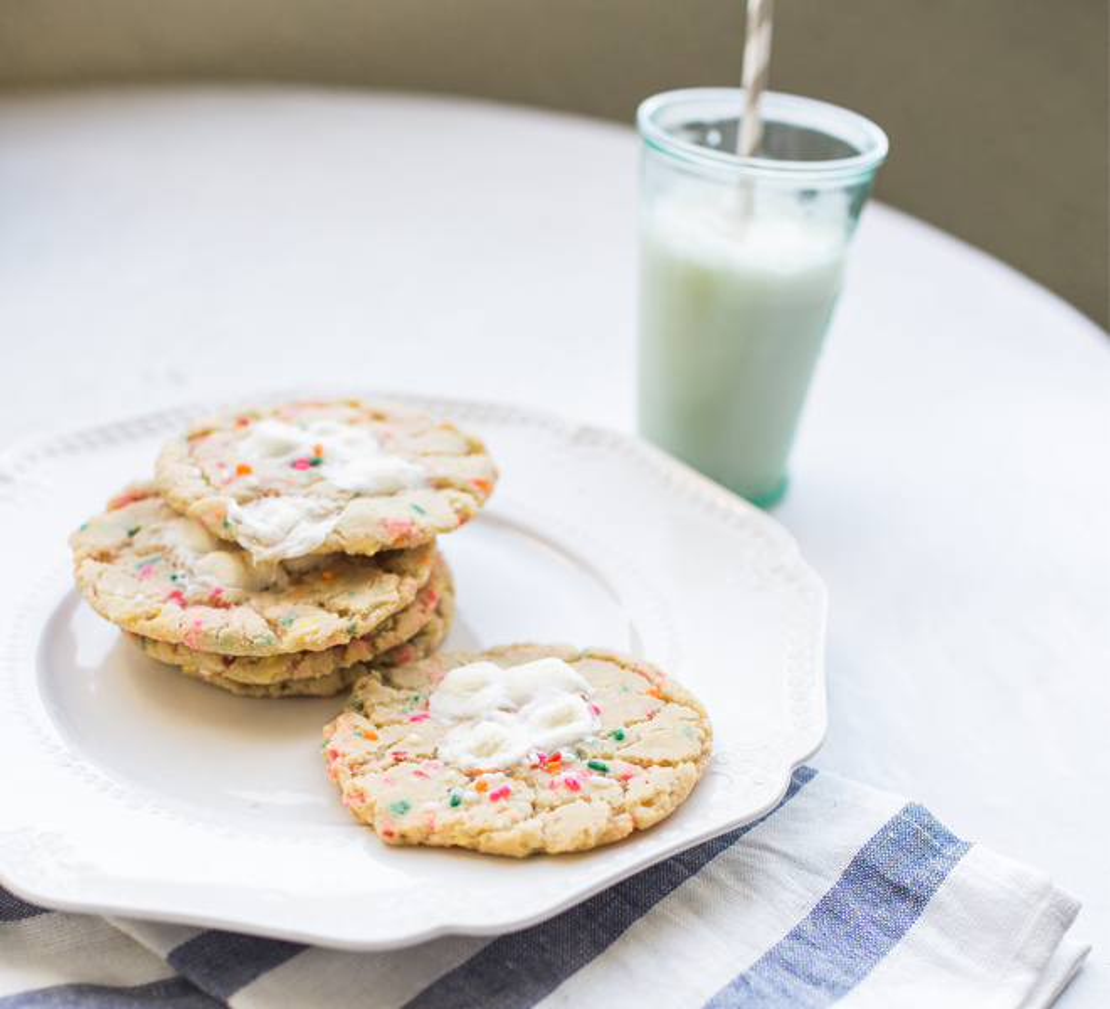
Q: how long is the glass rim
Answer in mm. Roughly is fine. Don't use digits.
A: Seventy-nine millimetres.
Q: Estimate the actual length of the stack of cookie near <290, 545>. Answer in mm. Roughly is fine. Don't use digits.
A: One hundred twelve millimetres.
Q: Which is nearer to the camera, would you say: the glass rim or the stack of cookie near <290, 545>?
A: The stack of cookie.
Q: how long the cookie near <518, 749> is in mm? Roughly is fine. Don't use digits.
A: Ninety-four millimetres.
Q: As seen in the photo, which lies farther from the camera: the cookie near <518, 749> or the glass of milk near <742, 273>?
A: The glass of milk.
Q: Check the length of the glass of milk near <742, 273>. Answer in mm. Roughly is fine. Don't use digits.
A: One hundred nineteen millimetres.
